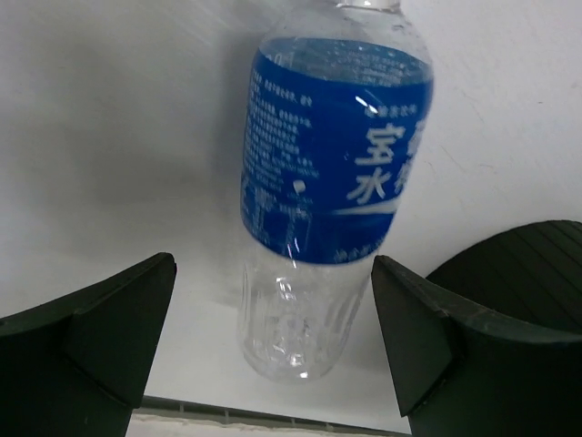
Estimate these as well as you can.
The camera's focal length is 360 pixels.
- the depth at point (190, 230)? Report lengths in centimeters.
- 19.1cm
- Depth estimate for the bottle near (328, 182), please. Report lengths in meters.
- 0.120m
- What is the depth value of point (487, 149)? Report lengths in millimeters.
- 193mm
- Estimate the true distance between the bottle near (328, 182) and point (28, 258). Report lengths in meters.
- 0.163m
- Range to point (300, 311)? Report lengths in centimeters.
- 21.2cm
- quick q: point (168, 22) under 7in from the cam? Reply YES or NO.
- YES
